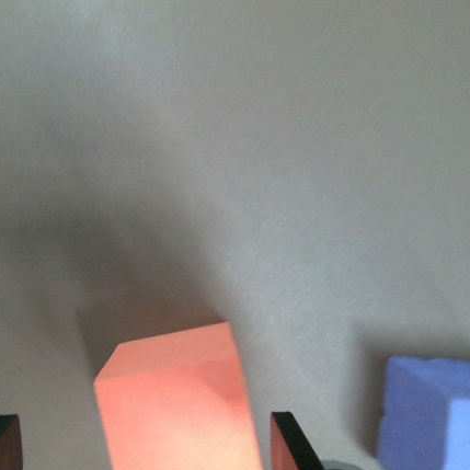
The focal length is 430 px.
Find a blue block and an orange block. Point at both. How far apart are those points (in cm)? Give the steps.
Blue block: at (450, 433), depth ≈ 17.4 cm
Orange block: at (170, 391), depth ≈ 17.4 cm
Difference across the image ≈ 11.8 cm
Depth difference = 17.4 - 17.4 = 0.0 cm
Distance = √(difference across the image² + depth difference²) = √(11.8² + 0.0²) = 11.8 cm
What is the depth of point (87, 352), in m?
0.234
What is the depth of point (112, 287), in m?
0.231
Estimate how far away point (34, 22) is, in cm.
22.2
